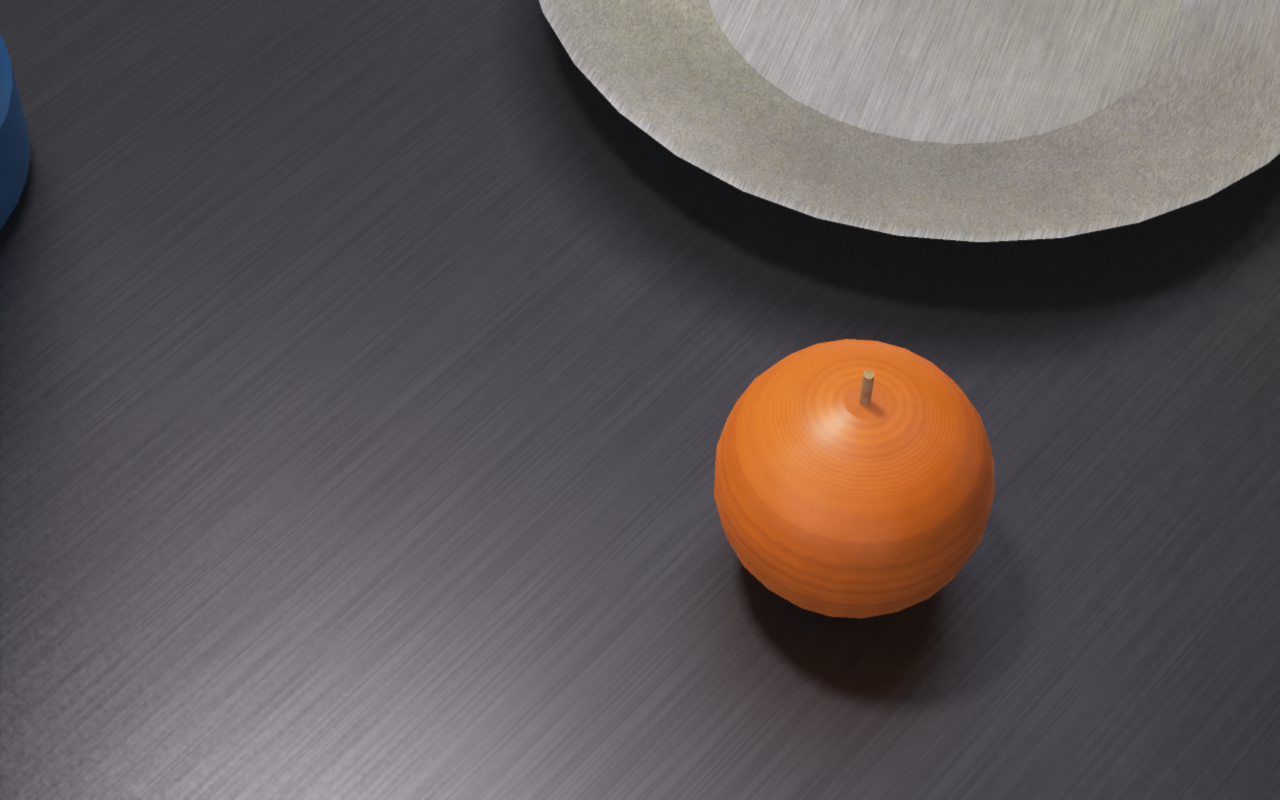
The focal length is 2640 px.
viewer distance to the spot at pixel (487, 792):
59cm
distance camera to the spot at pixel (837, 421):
58cm
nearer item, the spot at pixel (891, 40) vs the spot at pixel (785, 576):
the spot at pixel (785, 576)
